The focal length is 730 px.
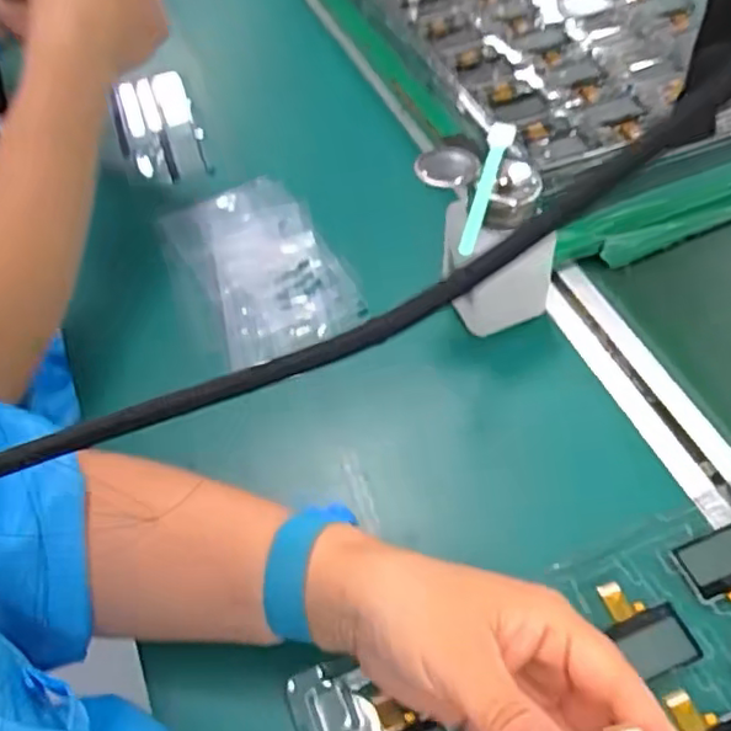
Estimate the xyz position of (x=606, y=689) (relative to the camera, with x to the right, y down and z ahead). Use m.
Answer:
(0.085, 0.115, 0.253)

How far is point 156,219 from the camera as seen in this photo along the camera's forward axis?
0.563 meters

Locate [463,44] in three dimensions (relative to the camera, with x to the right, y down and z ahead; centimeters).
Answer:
(8.2, -26.9, 62.1)

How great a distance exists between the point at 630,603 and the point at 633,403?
12.7 cm

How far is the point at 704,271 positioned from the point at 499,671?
349mm

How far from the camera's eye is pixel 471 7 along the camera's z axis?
65.5cm

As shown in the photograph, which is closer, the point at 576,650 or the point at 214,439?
the point at 576,650

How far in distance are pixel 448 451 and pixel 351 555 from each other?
141 millimetres

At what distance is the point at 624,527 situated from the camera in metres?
0.379

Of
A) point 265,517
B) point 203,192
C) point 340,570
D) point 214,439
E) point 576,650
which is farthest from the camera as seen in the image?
point 203,192

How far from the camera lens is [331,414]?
0.459 metres

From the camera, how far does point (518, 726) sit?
24.0cm

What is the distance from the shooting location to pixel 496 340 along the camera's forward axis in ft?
1.509

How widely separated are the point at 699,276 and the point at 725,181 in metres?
0.082

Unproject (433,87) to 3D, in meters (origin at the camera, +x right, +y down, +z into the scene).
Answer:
(0.056, -0.225, 0.601)

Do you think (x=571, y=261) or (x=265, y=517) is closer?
(x=265, y=517)

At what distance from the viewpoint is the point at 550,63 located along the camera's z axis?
0.596m

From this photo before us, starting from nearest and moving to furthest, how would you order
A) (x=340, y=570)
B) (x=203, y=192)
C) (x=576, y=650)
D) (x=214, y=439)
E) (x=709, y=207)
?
(x=576, y=650)
(x=340, y=570)
(x=214, y=439)
(x=709, y=207)
(x=203, y=192)

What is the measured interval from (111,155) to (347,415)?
0.308 metres

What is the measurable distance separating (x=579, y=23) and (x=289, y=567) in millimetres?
530

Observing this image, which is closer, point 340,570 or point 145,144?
point 340,570

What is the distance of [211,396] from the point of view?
0.537ft

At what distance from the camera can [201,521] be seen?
34.2 cm
